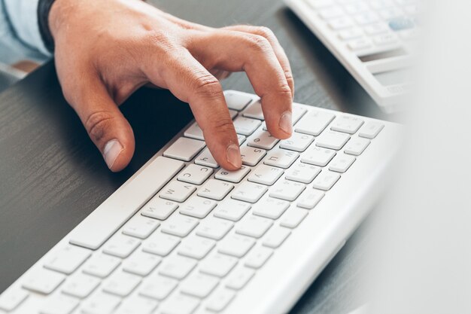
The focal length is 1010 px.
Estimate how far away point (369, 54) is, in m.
0.69
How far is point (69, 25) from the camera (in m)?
0.70
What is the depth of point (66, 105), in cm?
68.1
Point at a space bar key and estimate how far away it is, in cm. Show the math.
Location: (123, 203)
Opposite edges: (74, 244), (174, 160)
Apparent span = sqrt((174 - 74)**2 + (244 - 160)**2) = 131 px
True span ~ 7.4 cm
Depth = focal length * true span / apparent span = 1010 * 7.4 / 131 = 57.1 cm
